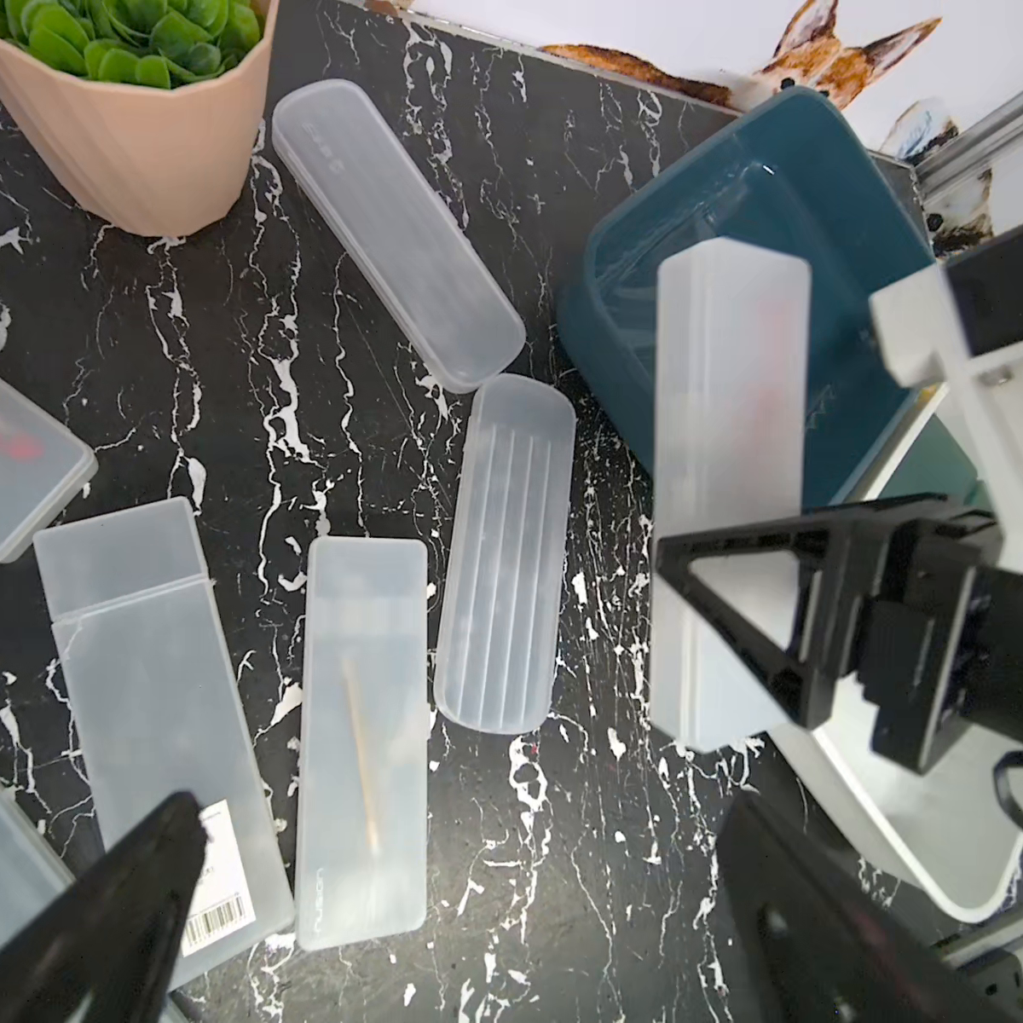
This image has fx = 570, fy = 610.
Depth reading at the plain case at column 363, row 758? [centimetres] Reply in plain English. Roughly 30.8 cm.
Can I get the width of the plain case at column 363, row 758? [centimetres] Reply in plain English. That'd be about 6.8 cm.
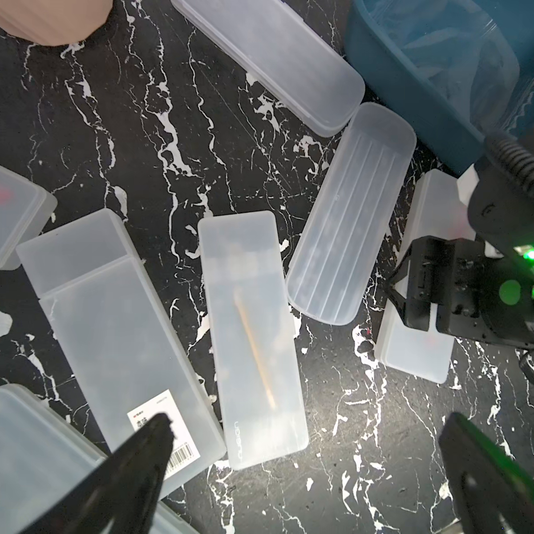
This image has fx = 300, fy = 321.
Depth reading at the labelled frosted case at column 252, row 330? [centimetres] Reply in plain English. Roughly 25.7 cm.
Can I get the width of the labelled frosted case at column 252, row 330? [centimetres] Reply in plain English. That'd be about 6.9 cm.
